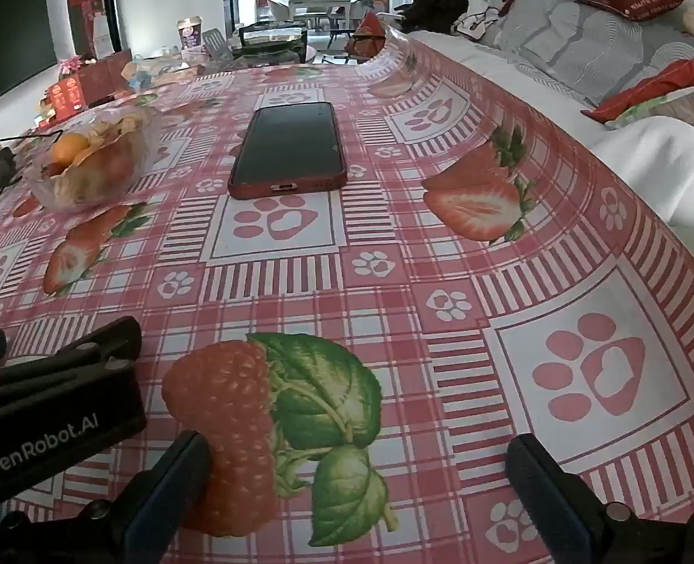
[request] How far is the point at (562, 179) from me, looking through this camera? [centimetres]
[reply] 14.3cm
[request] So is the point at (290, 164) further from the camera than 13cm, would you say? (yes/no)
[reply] yes
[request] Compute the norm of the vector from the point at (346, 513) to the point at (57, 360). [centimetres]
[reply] 10.6cm
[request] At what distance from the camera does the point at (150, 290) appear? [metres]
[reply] 0.158m
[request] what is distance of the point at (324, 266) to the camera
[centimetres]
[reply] 16.7cm
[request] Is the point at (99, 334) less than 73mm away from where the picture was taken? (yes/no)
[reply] no
